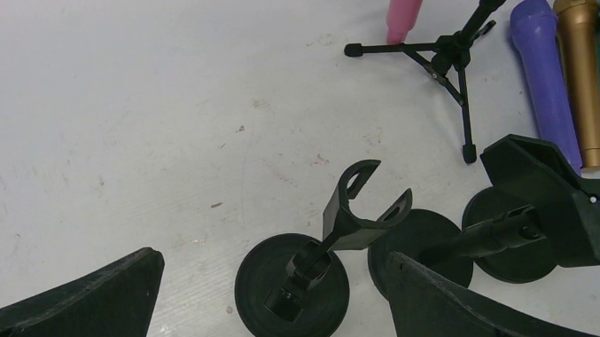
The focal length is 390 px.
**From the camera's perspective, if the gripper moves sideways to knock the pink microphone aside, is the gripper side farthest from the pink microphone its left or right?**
left

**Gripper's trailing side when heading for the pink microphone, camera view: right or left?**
left

